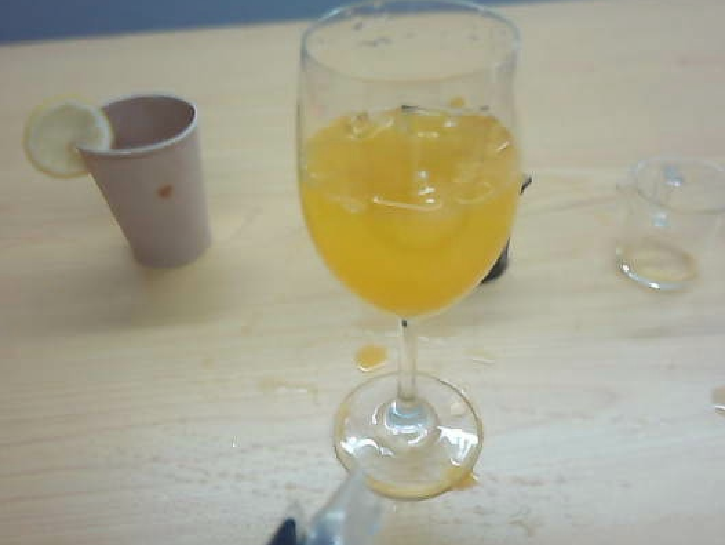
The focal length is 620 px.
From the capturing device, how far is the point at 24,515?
0.957 feet

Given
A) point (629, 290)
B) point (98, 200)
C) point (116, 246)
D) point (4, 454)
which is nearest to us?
point (4, 454)

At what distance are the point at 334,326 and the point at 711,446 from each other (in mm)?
208

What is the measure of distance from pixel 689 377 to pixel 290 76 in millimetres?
469

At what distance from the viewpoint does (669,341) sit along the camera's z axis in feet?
1.172

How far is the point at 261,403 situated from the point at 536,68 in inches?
18.27

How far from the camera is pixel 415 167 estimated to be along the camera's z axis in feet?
0.627

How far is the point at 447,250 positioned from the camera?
196 mm

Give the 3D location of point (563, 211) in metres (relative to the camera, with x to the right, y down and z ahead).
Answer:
(0.145, -0.044, 0.456)

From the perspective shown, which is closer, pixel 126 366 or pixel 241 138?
pixel 126 366

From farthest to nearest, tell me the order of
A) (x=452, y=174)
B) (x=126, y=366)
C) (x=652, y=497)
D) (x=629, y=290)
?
(x=629, y=290) > (x=126, y=366) > (x=652, y=497) > (x=452, y=174)

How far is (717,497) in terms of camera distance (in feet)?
0.933

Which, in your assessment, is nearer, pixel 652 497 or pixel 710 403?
pixel 652 497

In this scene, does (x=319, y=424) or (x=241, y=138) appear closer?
(x=319, y=424)

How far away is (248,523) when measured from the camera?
0.930ft

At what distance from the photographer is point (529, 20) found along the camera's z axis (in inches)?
28.64

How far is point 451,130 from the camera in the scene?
0.196 meters

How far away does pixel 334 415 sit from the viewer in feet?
1.073

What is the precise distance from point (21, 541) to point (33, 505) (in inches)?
0.70

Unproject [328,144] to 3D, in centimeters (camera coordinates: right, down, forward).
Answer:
(-1.1, -4.0, 19.9)

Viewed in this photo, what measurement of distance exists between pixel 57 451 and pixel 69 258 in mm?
163

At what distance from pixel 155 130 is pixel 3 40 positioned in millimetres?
457

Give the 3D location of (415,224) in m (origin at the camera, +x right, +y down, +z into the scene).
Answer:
(0.016, -0.015, 0.190)
